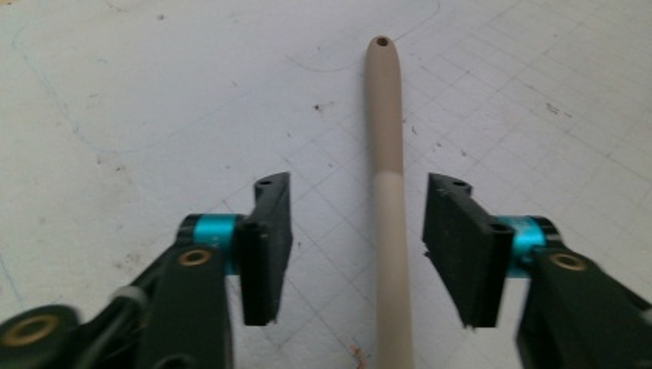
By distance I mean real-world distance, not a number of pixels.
The distance separating the spot at pixel (116, 73) and the spot at pixel (574, 88) is roughly 30.0 centimeters.
In the comparison between the spot at pixel (352, 157) and the spot at pixel (192, 245), the closer to the camera is the spot at pixel (192, 245).
The distance from the camera to the spot at pixel (226, 243) is 7.6 centimeters.
The distance from the camera to the spot at pixel (392, 242) comes out to 15.2 centimeters.
The spot at pixel (574, 88) appears at a camera distance of 21.6 centimeters.
The 3D distance between the spot at pixel (226, 243) and the spot at pixel (531, 268) comes to 6.5 centimeters.
The distance from the camera to the spot at pixel (531, 268) comes out to 6.7 centimeters.
In this image, the depth of the spot at pixel (116, 73) is roughly 21.7 centimeters.
